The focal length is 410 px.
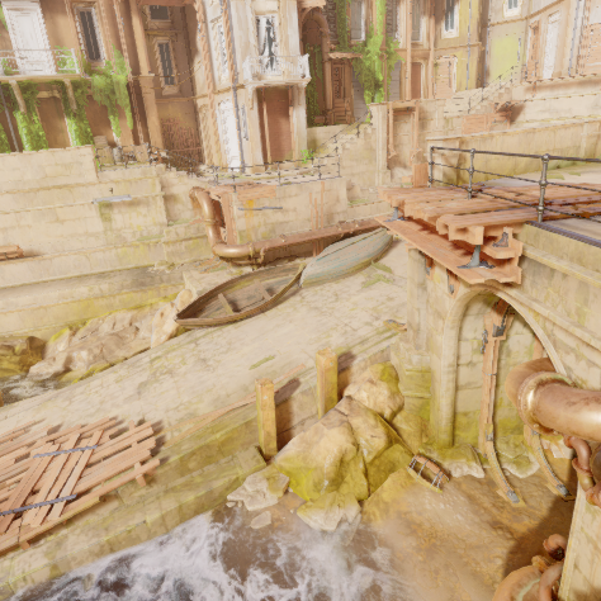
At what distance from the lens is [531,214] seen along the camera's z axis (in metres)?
6.25

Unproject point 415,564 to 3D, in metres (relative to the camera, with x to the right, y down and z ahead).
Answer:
(2.22, 5.13, 8.55)

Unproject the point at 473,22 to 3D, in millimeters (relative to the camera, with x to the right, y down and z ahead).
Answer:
(11855, -19157, 27037)

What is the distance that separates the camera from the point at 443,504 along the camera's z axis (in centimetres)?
956

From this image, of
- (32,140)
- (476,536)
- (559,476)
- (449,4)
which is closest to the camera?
(476,536)

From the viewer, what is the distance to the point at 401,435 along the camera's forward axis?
1077 cm

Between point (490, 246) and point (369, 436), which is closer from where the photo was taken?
point (490, 246)

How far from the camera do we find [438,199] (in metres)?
8.01

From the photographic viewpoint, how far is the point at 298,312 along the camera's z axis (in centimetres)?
1502

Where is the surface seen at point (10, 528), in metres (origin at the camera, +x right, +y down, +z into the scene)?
(-6.42, 5.00, 9.07)

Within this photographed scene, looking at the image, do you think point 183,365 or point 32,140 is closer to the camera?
point 183,365

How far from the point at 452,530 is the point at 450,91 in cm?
2919

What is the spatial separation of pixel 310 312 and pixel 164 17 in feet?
68.1

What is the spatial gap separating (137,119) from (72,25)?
5.21 metres

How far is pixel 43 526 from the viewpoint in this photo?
29.2 feet

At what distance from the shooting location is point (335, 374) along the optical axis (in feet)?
36.0

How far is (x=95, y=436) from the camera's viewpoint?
36.1ft

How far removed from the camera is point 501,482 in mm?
10018

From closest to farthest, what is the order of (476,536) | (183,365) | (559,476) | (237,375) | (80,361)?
(476,536)
(559,476)
(237,375)
(183,365)
(80,361)

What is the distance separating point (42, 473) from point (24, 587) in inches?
97.2

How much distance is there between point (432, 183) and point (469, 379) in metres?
4.77

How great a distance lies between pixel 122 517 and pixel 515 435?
31.7 feet

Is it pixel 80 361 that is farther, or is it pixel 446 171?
pixel 80 361
